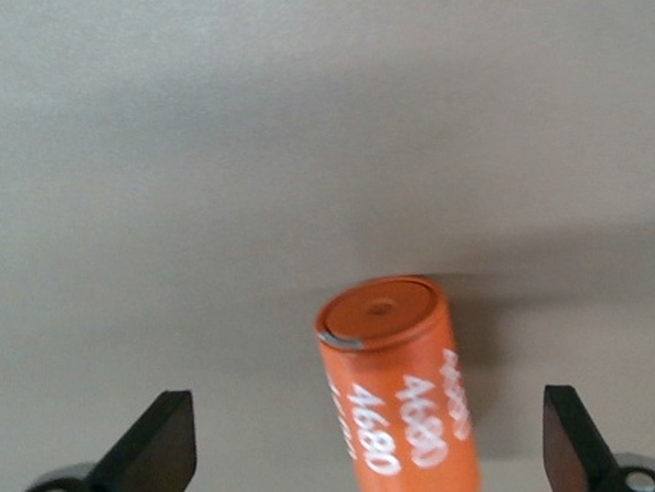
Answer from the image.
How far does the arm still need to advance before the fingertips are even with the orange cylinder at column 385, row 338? about 2.5 centimeters
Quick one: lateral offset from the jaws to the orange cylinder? 0.3 centimeters to the right
